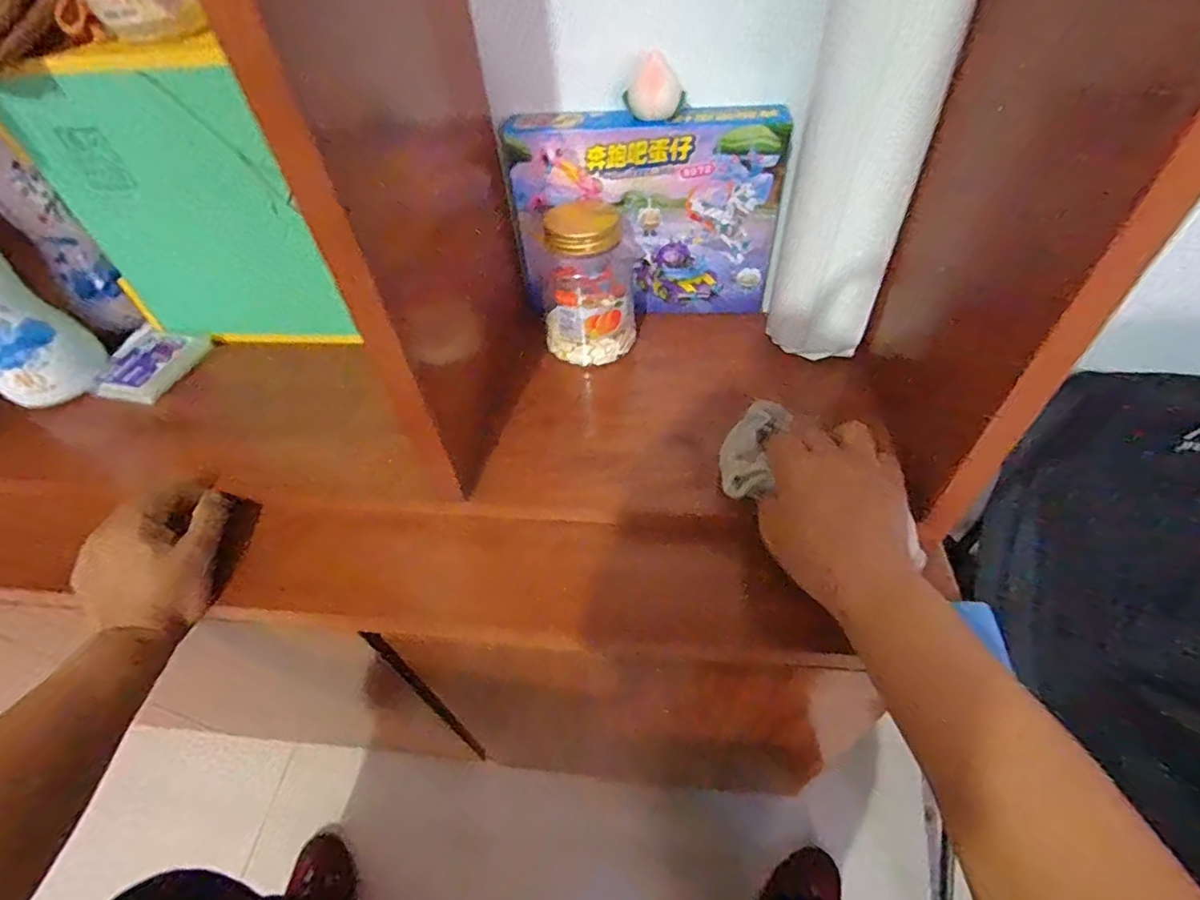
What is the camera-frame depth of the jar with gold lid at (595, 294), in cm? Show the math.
Opposite edges: (587, 199), (593, 366)
Real size across the view: about 15.2 cm
Size in pixels = sqrt((593 - 587)^2 + (366 - 199)^2) = 167 px
Focal length: about 540 px
Distance = focal length * real size / size in pixels = 540 * 15.2 / 167 = 49.1 cm
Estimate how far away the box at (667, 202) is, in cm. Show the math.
Opposite edges: (502, 165), (787, 165)
Real size across the view: about 26.2 cm
Size in pixels = 787 - 502 = 285 px
Distance = focal length * real size / size in pixels = 540 * 26.2 / 285 = 49.6 cm
